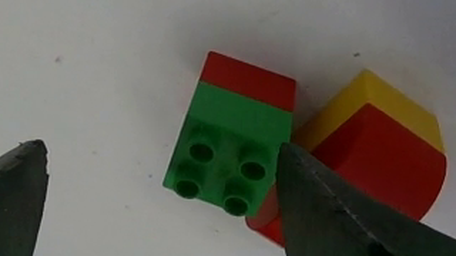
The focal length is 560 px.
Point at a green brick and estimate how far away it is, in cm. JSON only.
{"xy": [232, 134], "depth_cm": 16.3}
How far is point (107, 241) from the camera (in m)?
0.26
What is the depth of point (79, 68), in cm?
21.0
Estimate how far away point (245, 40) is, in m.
0.19
